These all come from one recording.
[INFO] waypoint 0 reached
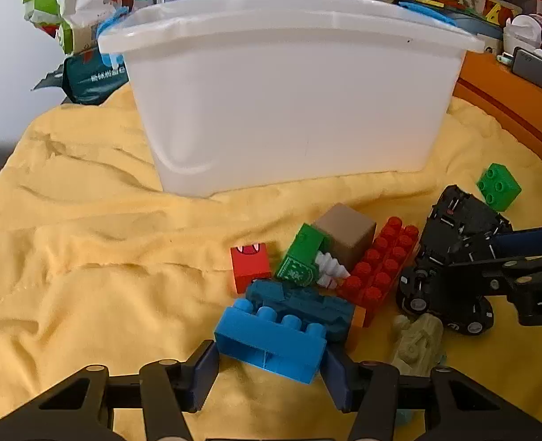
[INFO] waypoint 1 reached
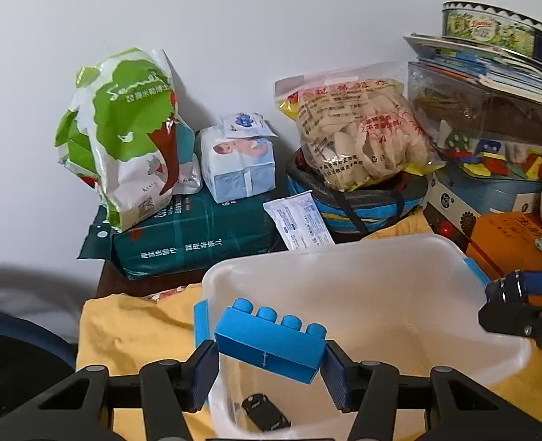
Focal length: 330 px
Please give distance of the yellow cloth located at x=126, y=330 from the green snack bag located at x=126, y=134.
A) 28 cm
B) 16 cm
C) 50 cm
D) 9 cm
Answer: A
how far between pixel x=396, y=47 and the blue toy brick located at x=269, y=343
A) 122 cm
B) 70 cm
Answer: B
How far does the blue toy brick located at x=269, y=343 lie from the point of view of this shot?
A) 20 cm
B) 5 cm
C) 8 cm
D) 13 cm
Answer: D
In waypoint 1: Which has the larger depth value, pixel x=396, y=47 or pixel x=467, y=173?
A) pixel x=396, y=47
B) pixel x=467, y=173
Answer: A
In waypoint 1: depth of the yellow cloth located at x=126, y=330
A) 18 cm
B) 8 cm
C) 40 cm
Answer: C
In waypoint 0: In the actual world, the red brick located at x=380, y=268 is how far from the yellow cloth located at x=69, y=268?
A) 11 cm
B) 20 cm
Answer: B
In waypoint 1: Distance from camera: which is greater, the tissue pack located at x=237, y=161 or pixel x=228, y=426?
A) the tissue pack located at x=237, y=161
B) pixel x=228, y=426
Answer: A
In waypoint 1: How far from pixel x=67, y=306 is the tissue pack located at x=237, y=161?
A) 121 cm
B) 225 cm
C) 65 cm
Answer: C
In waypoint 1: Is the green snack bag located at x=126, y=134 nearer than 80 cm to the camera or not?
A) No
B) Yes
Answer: B
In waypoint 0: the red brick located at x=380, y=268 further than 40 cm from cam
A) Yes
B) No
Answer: B
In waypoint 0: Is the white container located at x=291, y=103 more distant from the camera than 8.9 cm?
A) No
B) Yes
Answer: B
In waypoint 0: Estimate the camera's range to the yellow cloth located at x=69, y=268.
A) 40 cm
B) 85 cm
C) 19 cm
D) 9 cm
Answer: C
